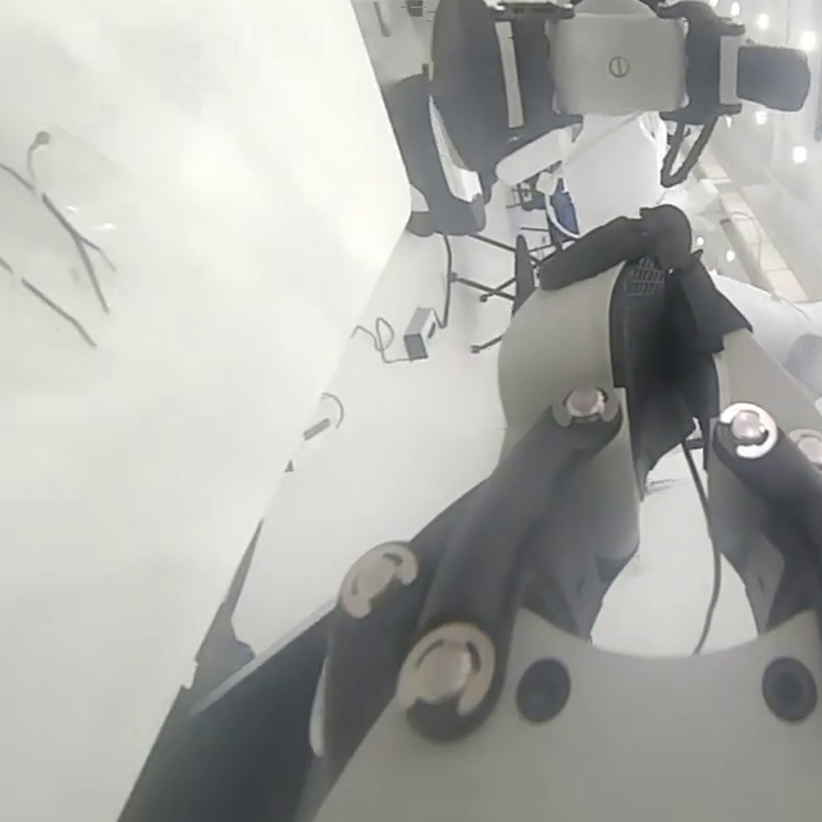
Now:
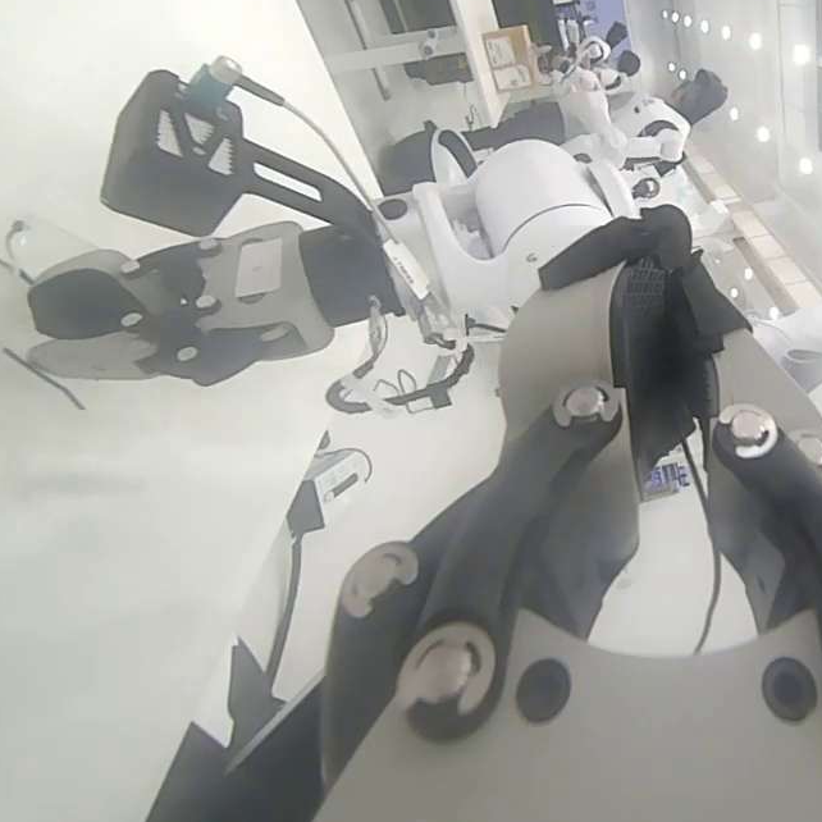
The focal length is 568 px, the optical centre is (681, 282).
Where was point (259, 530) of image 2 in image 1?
[257, 481]
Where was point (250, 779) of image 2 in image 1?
[215, 727]
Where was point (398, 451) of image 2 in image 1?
[372, 398]
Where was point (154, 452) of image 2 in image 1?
[163, 398]
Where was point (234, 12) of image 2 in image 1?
out of view
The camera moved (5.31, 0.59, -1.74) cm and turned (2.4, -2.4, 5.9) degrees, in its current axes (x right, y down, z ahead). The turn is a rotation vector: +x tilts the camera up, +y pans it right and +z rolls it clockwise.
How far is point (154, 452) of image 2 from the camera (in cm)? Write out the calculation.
Match in image 1: (163, 398)
Lens distortion: small
Without the rotation = (163, 398) rotated by (-2.4, 2.4, -5.9) degrees = (215, 469)
Disparity in x = 215 - 154 = 61 px
Pixels from centre = 215 - 681 = -466 px
Depth = (focal length * move right - pixels from centre * move ahead) / disparity = (568 * 5.31 - (-466) * (-1.74)) / 61 = (3016.08 - 810.84) / 61 = 2205.24 / 61 = 36.2 cm
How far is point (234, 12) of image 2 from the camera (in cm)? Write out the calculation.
Match in image 1: out of view, so can't triangulate
Depth by eye ~ 55.1 cm
